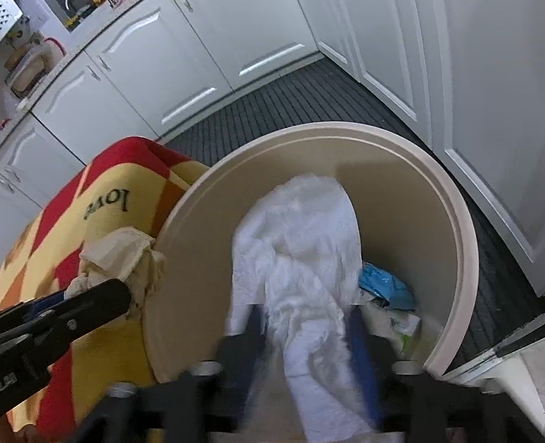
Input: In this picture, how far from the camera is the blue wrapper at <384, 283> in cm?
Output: That's 33.4 cm.
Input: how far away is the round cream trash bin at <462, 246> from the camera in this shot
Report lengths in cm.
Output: Somewhere near 14.4 cm.
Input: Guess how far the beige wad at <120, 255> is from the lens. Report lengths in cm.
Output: Roughly 15.8 cm.
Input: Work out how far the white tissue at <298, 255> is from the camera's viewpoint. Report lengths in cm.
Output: It's 12.6 cm away.
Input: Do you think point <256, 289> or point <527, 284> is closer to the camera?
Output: Going with point <256, 289>.
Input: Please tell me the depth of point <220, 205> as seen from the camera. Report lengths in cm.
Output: It's 29.8 cm away.
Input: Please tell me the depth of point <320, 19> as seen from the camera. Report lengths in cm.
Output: About 92.7 cm from the camera.
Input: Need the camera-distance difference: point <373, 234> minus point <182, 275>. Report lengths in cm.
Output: by 6.1 cm
